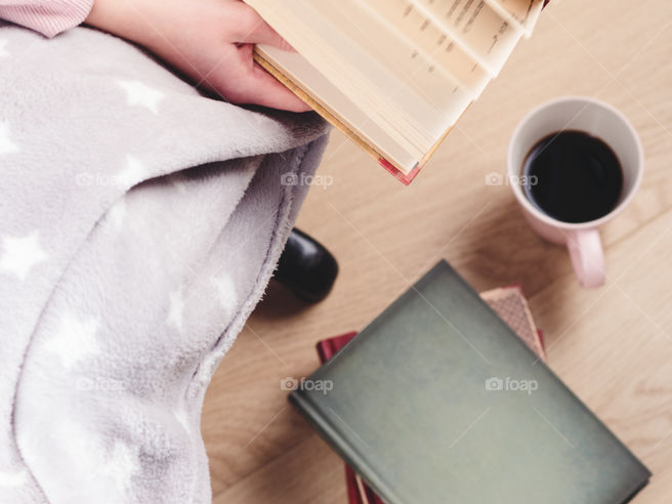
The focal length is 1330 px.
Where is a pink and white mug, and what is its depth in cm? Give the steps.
Pixel: (599, 129)
Edge pixels: (573, 97), (580, 283)
Apparent size = √((580 - 573)² + (283 - 97)²) = 186 px
Actual size ≈ 12.9 cm
Depth = focal length · actual size / apparent size = 1330 · 12.9 / 186 = 92.2 cm
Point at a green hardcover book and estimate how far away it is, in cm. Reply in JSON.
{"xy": [470, 439], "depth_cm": 93.0}
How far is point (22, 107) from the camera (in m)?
0.72
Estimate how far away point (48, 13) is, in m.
0.75
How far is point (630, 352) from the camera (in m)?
1.02
